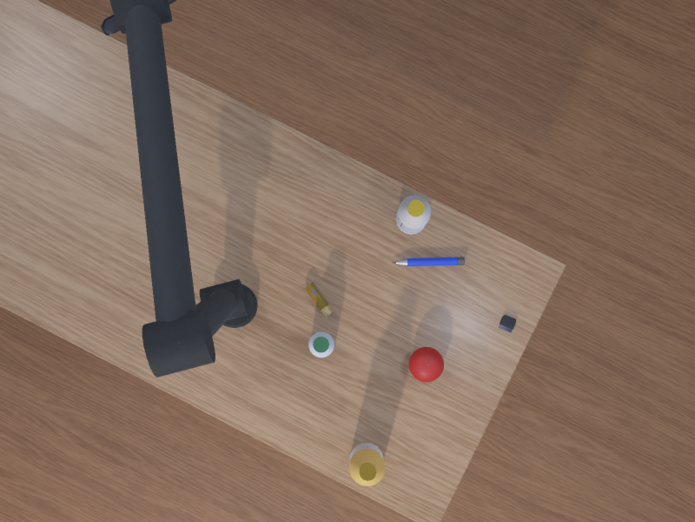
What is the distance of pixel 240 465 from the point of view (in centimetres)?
266.7

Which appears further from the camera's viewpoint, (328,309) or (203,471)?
(203,471)

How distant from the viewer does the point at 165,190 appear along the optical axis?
1.208m

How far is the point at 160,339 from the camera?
1.122m

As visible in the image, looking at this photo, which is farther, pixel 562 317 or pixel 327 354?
pixel 562 317

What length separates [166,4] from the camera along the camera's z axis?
4.412ft

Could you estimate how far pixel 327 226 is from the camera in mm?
1870

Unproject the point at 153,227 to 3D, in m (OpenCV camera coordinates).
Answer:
(-0.245, -0.042, 1.191)

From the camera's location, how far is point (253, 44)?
2.772m

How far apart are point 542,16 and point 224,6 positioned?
3.072 ft

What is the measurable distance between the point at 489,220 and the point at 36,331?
1338 millimetres

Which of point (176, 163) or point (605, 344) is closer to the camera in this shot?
point (176, 163)

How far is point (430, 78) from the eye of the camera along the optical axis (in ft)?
9.055

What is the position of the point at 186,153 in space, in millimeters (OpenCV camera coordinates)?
(-322, -214, 1884)

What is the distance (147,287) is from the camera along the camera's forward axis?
1.861m

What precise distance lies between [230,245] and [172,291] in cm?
71.9

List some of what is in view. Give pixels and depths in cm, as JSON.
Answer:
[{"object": "battery", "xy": [319, 299], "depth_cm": 183.6}]

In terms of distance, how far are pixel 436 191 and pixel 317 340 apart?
3.561ft
